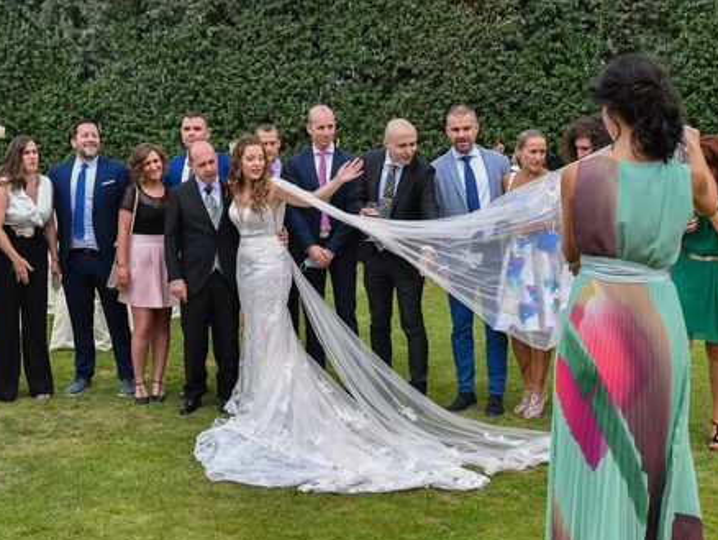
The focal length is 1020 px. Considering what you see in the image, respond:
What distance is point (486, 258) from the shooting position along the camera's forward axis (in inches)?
248

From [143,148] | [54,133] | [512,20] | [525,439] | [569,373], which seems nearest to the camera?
[569,373]

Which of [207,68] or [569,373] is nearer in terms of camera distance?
[569,373]

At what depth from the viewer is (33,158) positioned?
7.24 m

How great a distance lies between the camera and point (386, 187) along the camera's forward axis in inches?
276

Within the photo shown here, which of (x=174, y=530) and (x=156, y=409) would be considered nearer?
(x=174, y=530)

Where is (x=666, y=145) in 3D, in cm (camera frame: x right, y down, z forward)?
(103, -42, 349)

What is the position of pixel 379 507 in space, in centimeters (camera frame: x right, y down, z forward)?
(10, 119, 513)

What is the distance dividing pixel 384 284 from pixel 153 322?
1764mm

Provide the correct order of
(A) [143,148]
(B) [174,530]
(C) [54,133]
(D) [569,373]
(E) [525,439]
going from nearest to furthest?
(D) [569,373] < (B) [174,530] < (E) [525,439] < (A) [143,148] < (C) [54,133]

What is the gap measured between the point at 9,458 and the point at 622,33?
1078cm

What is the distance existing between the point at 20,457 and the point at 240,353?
1950 mm

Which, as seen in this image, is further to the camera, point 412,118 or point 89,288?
point 412,118

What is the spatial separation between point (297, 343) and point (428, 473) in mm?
1487

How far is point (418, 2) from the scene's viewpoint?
585 inches

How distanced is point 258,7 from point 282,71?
41.3 inches

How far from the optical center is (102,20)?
16587 mm

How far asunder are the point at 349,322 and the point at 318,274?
408 mm

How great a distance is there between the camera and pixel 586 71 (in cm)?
1413

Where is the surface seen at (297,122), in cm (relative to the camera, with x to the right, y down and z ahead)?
(-94, -225, 1555)

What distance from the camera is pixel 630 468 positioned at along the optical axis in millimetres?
3569

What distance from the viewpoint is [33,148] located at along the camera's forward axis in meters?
7.21

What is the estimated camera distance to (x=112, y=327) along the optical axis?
775cm
